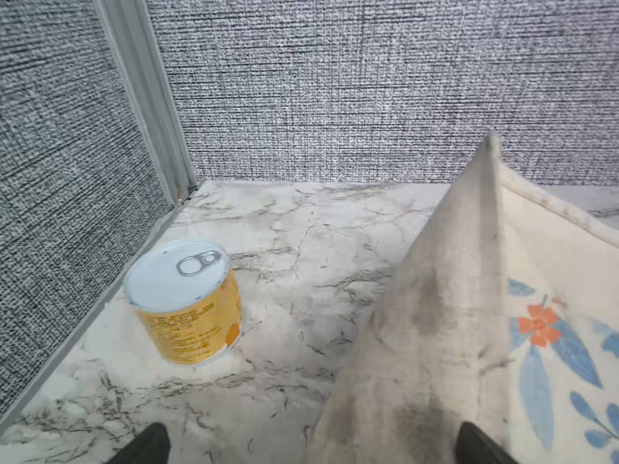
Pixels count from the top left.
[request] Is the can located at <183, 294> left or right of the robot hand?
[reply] Left
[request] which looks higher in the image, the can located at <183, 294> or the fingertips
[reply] The can located at <183, 294>
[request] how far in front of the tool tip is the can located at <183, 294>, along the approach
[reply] 10.7cm
